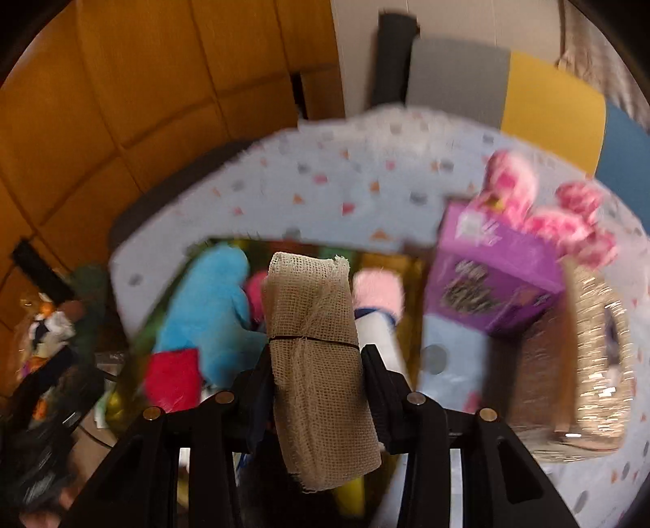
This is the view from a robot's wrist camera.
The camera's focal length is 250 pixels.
far object the rolled beige gauze cloth vs the surface at (225,221): The surface at (225,221)
